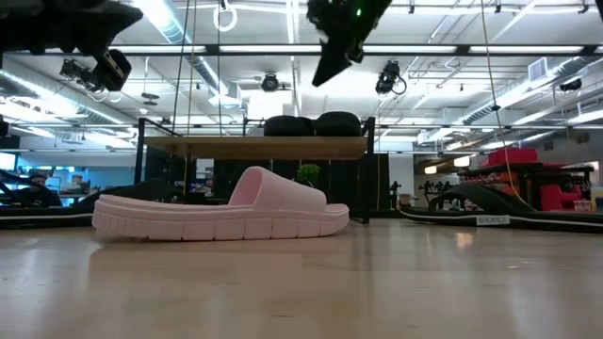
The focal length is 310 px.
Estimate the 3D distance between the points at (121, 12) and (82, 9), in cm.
3.8
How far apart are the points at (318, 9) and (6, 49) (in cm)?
42.5
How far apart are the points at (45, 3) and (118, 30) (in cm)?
7.2
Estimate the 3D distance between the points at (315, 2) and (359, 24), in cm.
7.9
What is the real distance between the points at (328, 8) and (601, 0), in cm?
37.2
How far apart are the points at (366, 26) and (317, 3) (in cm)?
8.6
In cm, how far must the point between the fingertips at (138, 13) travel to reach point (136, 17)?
0.6
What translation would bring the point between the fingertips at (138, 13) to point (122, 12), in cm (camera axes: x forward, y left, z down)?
-1.0, 1.3, 0.4
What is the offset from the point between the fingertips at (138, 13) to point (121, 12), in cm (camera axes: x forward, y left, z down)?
-1.1, 1.5, 0.4
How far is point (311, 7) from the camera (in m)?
0.493
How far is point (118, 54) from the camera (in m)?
0.439
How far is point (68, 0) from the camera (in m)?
0.338
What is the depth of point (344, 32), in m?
0.438
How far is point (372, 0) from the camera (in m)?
0.481
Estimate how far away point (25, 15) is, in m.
0.348
